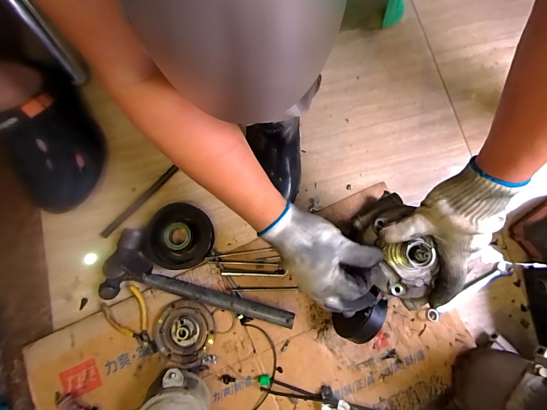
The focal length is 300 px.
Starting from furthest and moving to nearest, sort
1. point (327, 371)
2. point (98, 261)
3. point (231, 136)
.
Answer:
point (98, 261), point (327, 371), point (231, 136)

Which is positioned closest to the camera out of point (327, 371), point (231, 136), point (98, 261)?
point (231, 136)

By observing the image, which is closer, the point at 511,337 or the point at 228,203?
the point at 228,203

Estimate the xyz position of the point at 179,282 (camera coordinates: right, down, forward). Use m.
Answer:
(-0.156, 0.128, 0.494)

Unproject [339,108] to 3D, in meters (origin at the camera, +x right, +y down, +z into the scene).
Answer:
(0.127, -0.185, 0.570)

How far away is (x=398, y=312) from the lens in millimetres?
500

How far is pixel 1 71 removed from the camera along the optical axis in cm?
51.3

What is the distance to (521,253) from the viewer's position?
51.0 cm

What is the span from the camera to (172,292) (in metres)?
0.488

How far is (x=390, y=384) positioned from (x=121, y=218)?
542mm

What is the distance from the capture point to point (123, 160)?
586mm

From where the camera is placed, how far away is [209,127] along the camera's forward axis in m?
0.313

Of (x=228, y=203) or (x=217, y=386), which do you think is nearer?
(x=228, y=203)

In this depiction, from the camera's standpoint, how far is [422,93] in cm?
56.8

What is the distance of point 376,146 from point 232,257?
0.332m

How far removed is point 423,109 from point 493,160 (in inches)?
12.85

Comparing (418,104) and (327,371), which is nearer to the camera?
(327,371)

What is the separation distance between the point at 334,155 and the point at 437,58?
0.914 feet

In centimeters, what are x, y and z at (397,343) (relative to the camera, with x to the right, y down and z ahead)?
(20.3, 22.7, 48.8)

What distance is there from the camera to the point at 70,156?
525 mm

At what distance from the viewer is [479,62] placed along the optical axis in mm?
575

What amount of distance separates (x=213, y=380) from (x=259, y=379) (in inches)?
3.00

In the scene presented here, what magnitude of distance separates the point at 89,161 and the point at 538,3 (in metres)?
0.625
